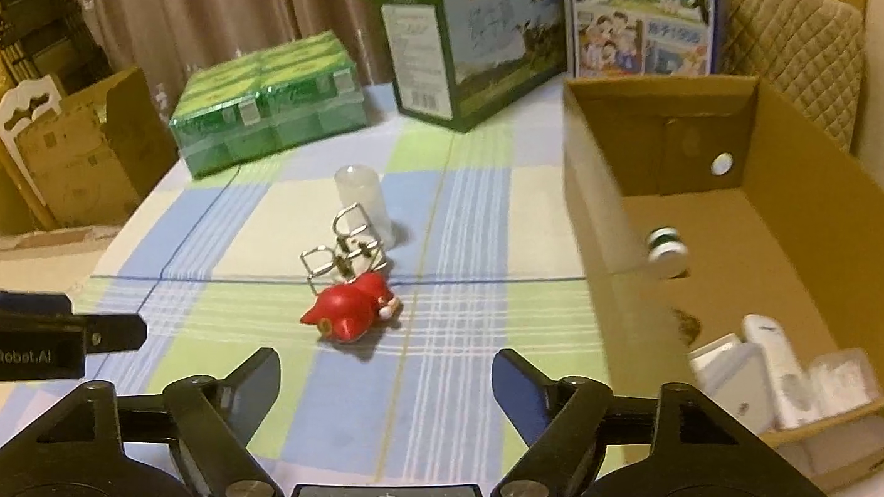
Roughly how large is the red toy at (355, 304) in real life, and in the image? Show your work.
Physical size ≈ 6.5 cm
Opposite edges: (318, 328), (387, 285)
Apparent size = sqrt((387 - 318)^2 + (328 - 285)^2) = 81 px
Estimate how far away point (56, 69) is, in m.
1.452
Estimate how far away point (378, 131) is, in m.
0.640
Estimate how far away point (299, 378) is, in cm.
34.8
